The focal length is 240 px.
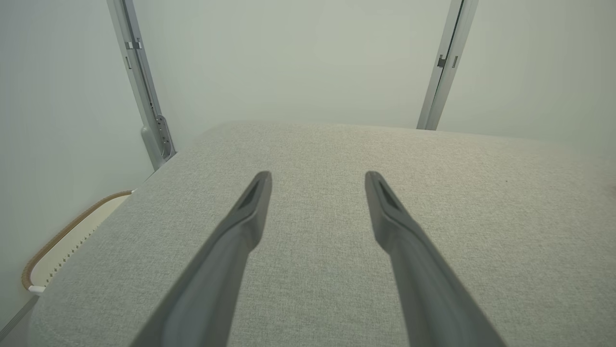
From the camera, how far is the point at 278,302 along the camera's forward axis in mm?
214

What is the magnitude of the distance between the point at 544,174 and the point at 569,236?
0.15 metres

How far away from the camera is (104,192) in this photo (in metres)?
0.62

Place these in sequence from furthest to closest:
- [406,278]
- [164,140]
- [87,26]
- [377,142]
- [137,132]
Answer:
[164,140] → [137,132] → [87,26] → [377,142] → [406,278]

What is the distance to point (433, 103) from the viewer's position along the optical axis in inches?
31.61

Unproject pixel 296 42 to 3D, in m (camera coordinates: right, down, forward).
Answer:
(-0.036, -0.388, 0.729)

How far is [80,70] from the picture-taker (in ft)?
1.73

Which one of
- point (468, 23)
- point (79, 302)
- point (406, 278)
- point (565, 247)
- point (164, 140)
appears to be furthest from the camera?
point (164, 140)

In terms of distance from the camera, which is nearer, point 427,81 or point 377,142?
point 377,142

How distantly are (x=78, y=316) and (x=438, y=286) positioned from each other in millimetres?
296

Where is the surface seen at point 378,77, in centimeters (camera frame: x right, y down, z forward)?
(22.9, -29.4, 76.8)

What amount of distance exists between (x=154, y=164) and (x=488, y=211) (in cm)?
95.0

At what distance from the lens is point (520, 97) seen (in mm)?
757

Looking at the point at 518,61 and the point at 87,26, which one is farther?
the point at 518,61

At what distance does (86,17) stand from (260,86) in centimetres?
46.7

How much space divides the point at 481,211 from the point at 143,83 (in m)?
0.96

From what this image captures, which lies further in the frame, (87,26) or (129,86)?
(129,86)

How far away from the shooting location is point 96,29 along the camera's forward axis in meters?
0.56

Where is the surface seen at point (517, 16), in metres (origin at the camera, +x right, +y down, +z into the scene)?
(0.598, -0.433, 0.642)

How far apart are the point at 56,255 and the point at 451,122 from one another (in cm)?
115.3

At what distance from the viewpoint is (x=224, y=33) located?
2.387ft

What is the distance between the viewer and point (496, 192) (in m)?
0.33

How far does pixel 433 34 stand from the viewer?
0.69 meters
